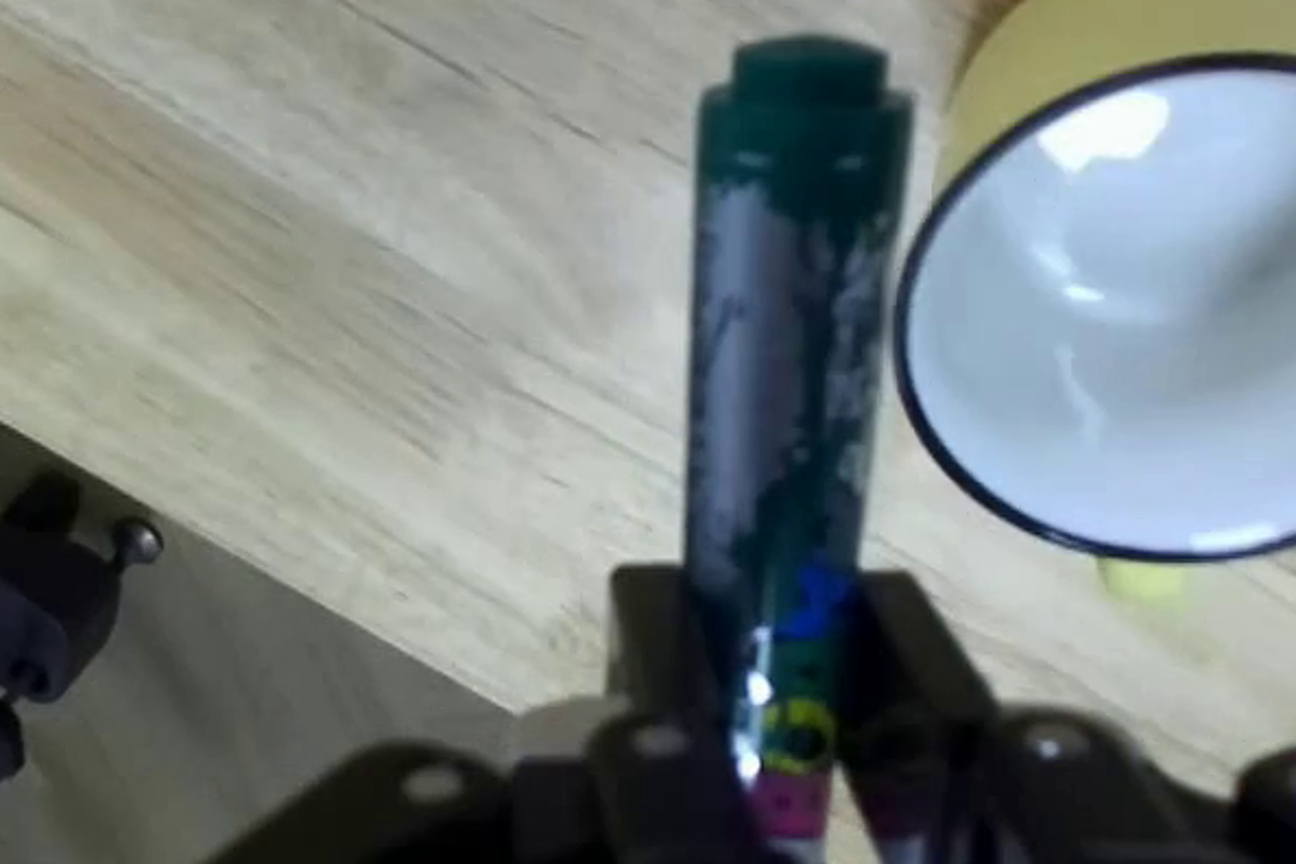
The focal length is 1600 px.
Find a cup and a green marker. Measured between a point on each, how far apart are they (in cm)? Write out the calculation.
Cup: pixel (1209, 302), depth ≈ 33.9 cm
Green marker: pixel (801, 123), depth ≈ 13.2 cm
Gap across the image ≈ 12.7 cm
Depth gap = 33.9 - 13.2 = 20.7 cm
Total distance = √(gap across the image² + depth gap²) = √(12.7² + 20.7²) = 24.3 cm
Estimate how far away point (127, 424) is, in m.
0.456
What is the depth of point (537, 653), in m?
0.464
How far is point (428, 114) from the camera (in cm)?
37.6
